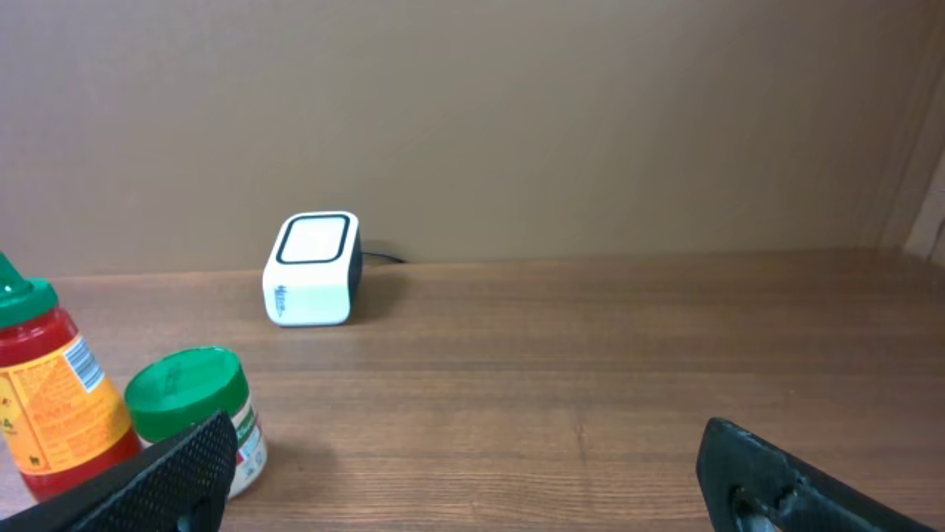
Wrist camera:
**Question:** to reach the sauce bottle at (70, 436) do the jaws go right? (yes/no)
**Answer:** No

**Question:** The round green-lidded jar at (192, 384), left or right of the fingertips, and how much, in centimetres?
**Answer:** My estimate is 16.8 centimetres to the left.

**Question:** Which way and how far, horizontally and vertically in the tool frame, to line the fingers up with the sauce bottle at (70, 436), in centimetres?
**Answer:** It's 23.3 centimetres to the left and 13.5 centimetres down.

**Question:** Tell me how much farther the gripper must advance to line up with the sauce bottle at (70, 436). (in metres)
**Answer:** Approx. 0.136 metres.

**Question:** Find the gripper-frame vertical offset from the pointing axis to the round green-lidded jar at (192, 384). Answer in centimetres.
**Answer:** Shift 11.5 centimetres down.

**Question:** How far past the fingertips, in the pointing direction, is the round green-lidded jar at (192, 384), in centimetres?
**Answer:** Still 15.9 centimetres.

